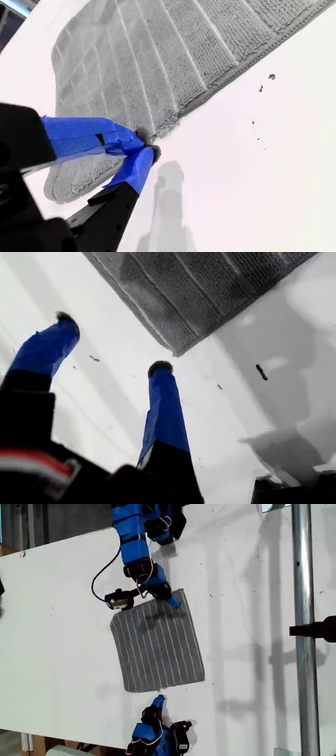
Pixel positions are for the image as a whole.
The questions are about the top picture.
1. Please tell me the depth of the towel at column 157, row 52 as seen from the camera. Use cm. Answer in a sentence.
The depth is 16.6 centimeters.
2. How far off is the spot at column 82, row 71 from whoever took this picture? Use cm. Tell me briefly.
23.4 centimeters from the camera.
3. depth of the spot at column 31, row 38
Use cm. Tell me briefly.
Somewhere near 40.6 centimeters.
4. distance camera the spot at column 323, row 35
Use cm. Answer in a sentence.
I'd estimate 10.2 centimeters.
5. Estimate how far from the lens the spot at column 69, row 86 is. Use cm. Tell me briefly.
Depth: 24.3 centimeters.
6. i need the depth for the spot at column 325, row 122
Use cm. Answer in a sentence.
It's 9.2 centimeters away.
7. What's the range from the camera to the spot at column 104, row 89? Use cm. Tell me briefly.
Maybe 19.8 centimeters.
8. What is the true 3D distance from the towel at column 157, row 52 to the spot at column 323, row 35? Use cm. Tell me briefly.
About 9.9 centimeters.
